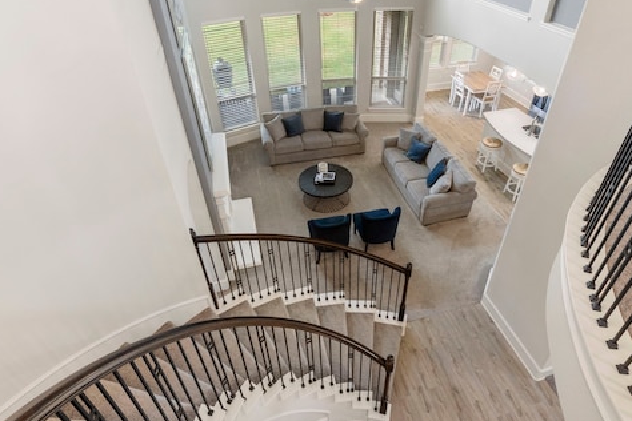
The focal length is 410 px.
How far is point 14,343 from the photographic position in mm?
2617

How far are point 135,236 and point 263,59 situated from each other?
19.7 ft

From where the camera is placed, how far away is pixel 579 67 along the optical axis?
3155 millimetres

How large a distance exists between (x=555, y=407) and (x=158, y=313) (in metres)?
4.22

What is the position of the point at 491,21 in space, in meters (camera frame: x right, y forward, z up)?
(2.89, 6.47, 3.11)

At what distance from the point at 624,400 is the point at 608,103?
8.03 feet

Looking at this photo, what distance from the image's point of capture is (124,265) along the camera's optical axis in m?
3.38

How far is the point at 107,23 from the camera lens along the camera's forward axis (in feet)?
8.25

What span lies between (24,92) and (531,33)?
6085 mm

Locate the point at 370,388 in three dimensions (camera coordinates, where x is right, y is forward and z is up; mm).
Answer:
(567, 4320, -1821)

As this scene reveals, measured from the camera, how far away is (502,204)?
7289 mm

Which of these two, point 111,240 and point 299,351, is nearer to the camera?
point 111,240

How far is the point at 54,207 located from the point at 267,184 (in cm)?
535

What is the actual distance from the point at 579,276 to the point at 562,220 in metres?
2.17

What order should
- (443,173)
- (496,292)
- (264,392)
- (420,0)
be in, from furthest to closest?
(420,0), (443,173), (496,292), (264,392)

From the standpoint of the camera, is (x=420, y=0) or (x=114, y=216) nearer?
(x=114, y=216)

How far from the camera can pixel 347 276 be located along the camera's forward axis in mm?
5964

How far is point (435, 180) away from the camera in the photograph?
22.8 feet

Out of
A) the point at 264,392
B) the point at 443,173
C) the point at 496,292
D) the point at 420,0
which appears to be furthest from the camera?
the point at 420,0

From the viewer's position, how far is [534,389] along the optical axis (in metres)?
4.59

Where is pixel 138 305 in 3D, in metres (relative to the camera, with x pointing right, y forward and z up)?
(-1.48, 3.63, -0.79)

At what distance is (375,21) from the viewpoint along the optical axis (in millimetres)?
8473

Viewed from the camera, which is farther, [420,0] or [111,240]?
[420,0]
